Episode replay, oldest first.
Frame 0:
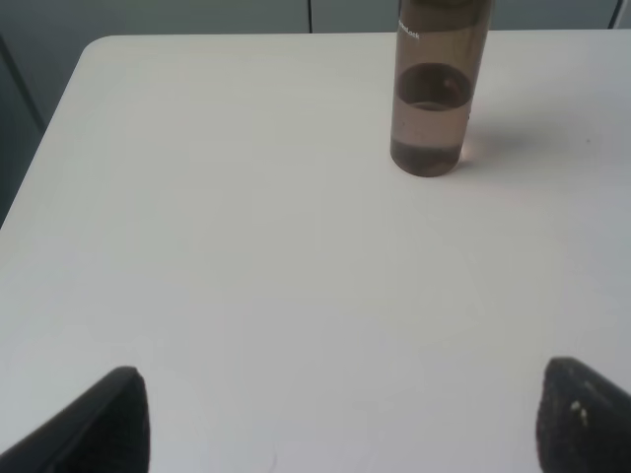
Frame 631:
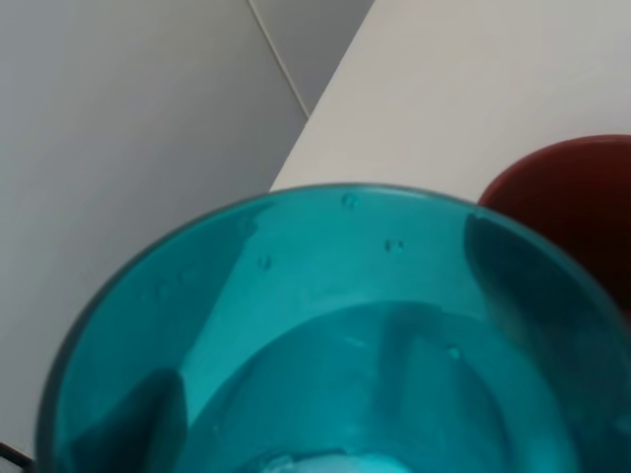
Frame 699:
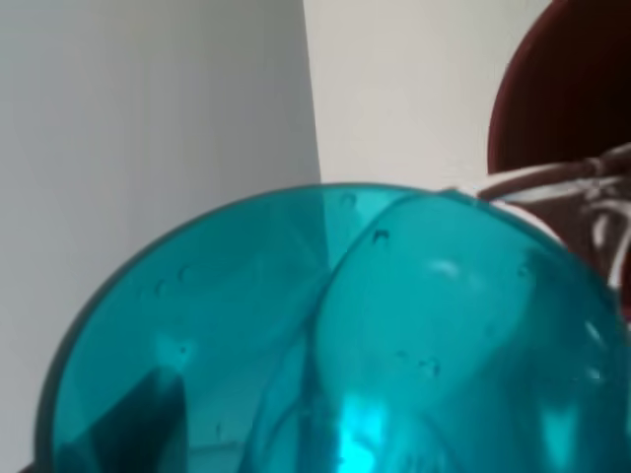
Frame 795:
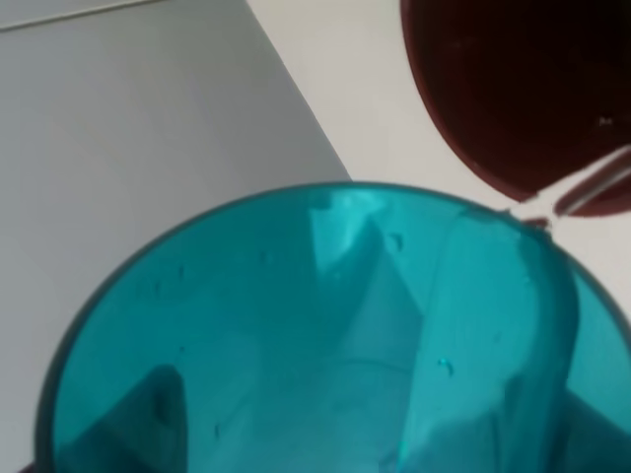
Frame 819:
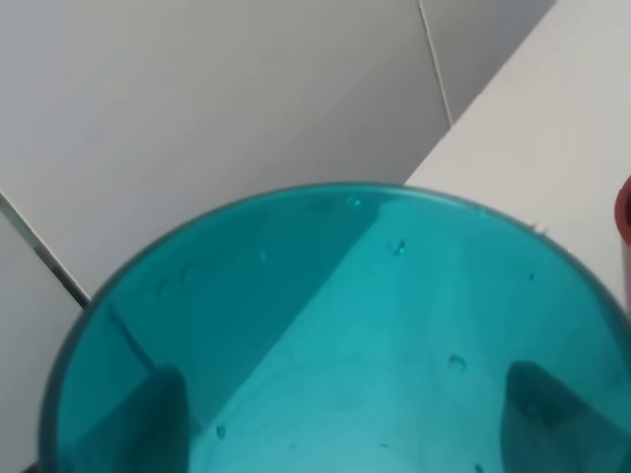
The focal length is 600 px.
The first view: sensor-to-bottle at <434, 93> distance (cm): 43.4
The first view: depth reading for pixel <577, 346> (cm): 39.3
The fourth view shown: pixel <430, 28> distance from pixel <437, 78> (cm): 1.3
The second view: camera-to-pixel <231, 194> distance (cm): 51.5
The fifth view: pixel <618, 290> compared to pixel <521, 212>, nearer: pixel <618, 290>
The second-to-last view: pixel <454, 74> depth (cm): 15.4
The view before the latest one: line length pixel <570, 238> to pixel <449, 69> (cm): 12.3
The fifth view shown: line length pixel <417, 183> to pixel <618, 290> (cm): 16.7
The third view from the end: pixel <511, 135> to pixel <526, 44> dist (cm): 2.3
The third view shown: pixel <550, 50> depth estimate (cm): 14.8
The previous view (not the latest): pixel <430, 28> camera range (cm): 14.4
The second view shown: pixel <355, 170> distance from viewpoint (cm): 39.0
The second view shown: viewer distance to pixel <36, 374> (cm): 38.7
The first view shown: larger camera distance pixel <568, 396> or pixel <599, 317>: pixel <599, 317>
